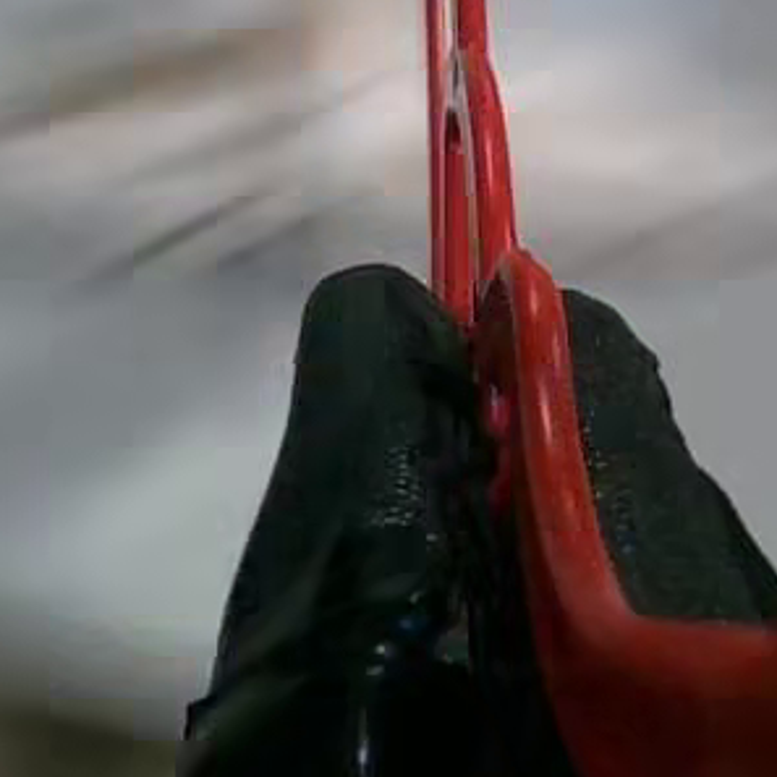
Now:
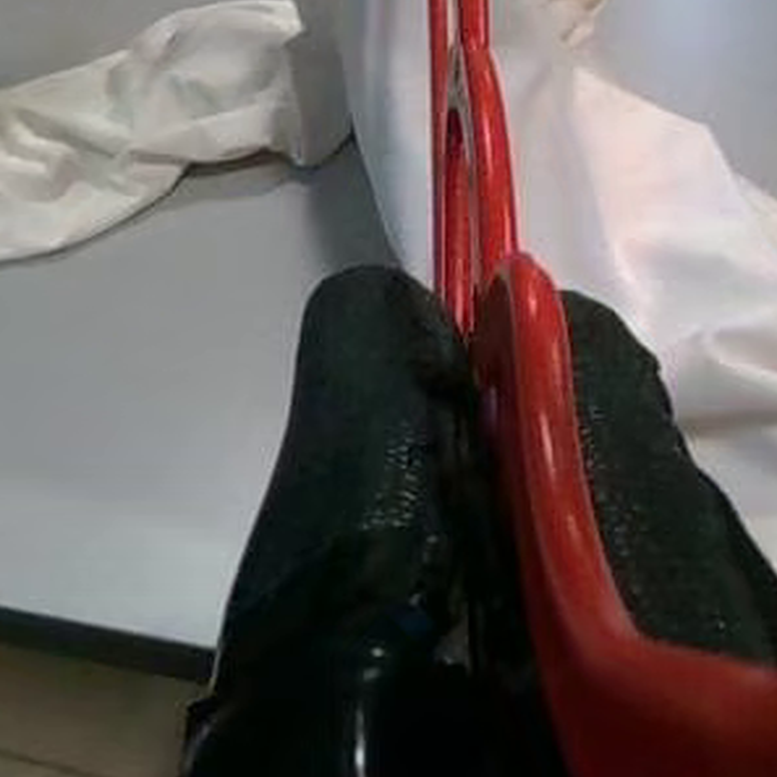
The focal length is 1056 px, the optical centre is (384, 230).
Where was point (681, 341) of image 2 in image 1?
hidden
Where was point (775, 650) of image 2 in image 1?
on the gripper
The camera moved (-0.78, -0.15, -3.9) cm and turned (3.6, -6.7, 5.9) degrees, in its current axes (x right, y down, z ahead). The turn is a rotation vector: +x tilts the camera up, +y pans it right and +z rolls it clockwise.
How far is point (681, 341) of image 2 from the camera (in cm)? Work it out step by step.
In image 1: hidden, so can't triangulate
Depth by eye ≈ 24.7 cm
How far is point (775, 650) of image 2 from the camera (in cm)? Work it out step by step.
In image 1: it moves with the camera, so can't triangulate
Depth by eye ≈ 6.5 cm
